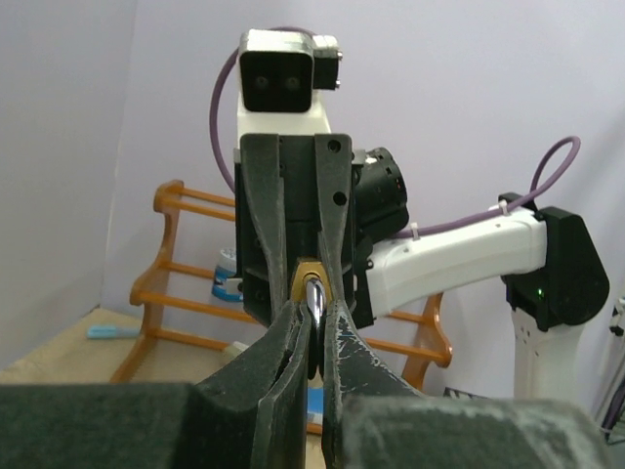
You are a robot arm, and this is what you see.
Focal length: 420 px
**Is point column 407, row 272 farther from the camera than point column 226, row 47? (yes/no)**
no

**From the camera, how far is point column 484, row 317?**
80.2cm

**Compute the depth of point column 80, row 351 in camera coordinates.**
71.3cm

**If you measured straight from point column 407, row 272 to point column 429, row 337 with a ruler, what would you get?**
39.0cm

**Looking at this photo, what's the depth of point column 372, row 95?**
75.7cm

